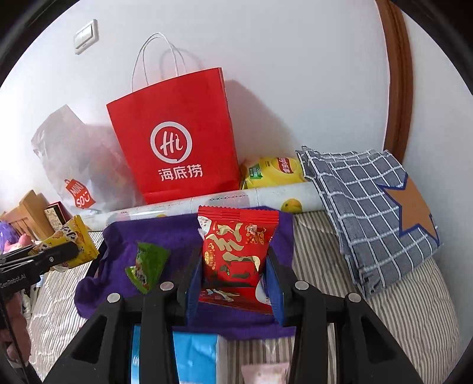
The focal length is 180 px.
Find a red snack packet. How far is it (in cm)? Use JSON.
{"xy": [237, 236], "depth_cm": 10.5}
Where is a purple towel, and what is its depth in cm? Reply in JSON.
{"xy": [176, 234], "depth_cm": 33.2}
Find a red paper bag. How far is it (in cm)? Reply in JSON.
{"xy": [173, 127], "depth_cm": 29.0}
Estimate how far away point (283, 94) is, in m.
0.345
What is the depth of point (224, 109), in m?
0.264
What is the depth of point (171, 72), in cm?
30.6
